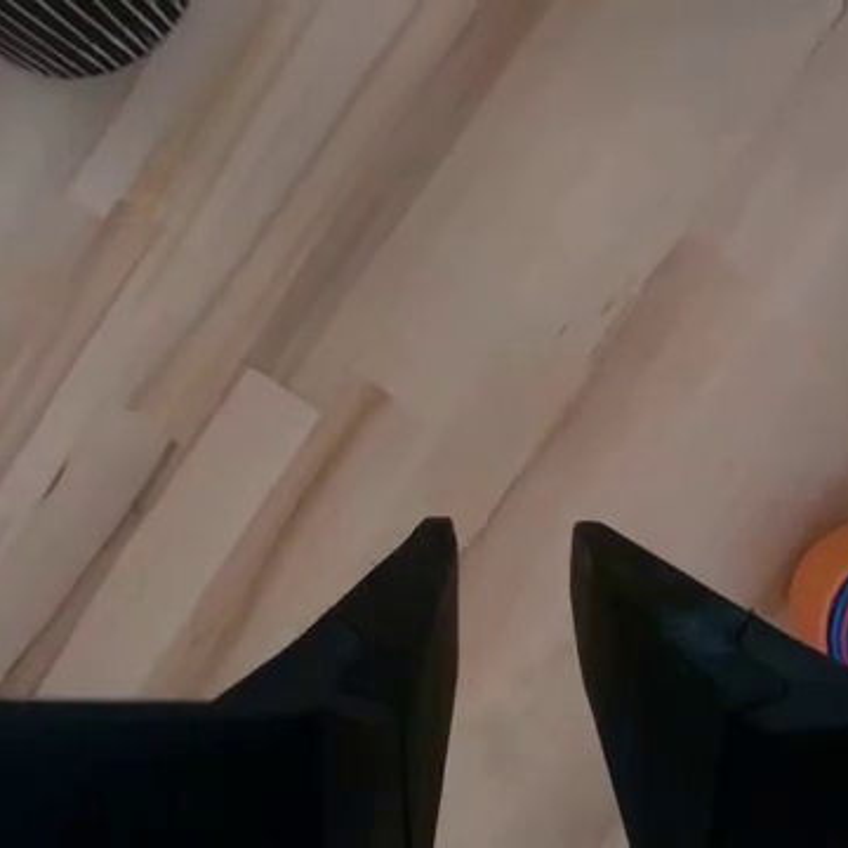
Q1. Compute the lateral displacement of the striped pot at pixel [69, 38] from the center of the fingertips. In centimeters, please. Answer in a sentence.
A1. The sideways correction needed to align the end effector with the striped pot at pixel [69, 38] is 17.5 cm left.

Q2. According to the camera on the gripper, do we move up or down to point at the striped pot at pixel [69, 38]? Answer in a sentence.
A2. In the camera picture, the vertical way to aim at the striped pot at pixel [69, 38] is up.

Q3. How far to go forward till I'm level with the striped pot at pixel [69, 38] in centimeters? Answer in a sentence.
A3. Projected onto the approach axis, the distance from the fingertips to the striped pot at pixel [69, 38] comes to 26.1 cm.

